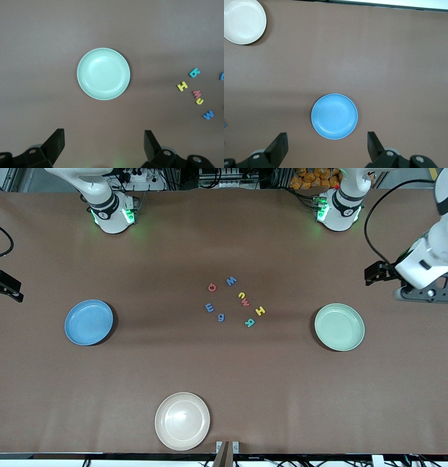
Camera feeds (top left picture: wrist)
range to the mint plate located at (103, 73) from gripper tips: 383 mm
